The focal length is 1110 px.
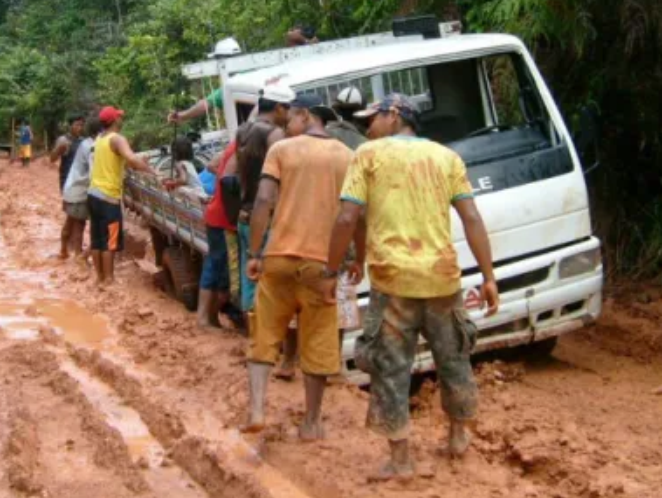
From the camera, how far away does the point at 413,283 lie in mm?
4910

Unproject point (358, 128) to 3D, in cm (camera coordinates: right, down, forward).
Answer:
(18, -76, 698)

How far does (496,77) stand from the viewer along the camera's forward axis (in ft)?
24.8

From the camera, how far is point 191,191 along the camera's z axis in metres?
8.97

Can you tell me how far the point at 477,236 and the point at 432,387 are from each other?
2.11m

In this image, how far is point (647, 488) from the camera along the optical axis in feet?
15.9

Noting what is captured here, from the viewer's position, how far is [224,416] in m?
6.21

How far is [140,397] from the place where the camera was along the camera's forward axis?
22.1 ft

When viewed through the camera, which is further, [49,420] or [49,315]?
[49,315]

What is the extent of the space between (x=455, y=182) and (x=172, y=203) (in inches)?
201

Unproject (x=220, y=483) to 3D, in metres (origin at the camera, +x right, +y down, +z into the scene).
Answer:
(-0.52, 1.10, 5.26)

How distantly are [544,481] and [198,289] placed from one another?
5.33 m

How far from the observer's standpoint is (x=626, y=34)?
9008 mm

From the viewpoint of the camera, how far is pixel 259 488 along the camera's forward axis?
507 centimetres

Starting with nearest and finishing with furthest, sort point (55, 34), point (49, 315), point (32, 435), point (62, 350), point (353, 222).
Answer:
point (353, 222), point (32, 435), point (62, 350), point (49, 315), point (55, 34)

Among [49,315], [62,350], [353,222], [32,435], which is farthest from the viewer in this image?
[49,315]

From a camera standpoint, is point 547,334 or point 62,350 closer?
point 547,334

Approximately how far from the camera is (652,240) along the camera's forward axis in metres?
9.45

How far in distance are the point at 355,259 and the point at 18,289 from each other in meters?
6.46

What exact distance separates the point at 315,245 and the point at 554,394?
216 centimetres

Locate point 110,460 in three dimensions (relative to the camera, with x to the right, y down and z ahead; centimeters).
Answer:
(-111, 106, 563)

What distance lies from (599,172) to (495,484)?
17.5ft

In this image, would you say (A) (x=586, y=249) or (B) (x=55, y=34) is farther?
(B) (x=55, y=34)
